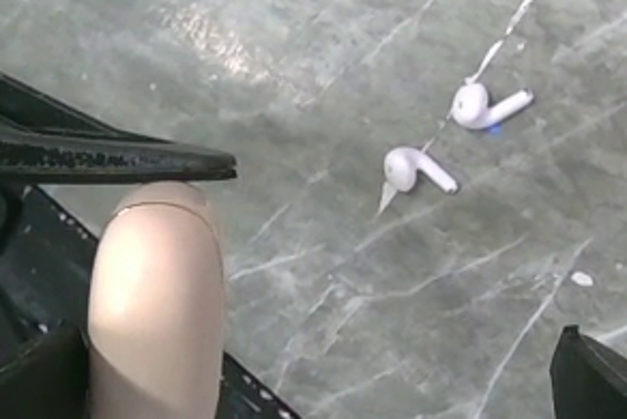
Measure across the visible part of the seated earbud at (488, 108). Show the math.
Real size ≈ 2.7 cm
Edges: (453, 103), (519, 113)
Apparent size = √((519 − 453)² + (113 − 103)²) = 67 px
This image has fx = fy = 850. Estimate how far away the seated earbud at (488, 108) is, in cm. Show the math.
Distance from the camera = focal length × real size / apparent size = 850 × 2.7 / 67 = 34.3 cm
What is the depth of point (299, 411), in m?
0.40
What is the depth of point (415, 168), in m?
0.35
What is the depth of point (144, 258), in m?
0.15
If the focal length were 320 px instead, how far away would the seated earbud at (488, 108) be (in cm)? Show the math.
Distance from the camera = focal length × real size / apparent size = 320 × 2.7 / 67 = 12.9 cm
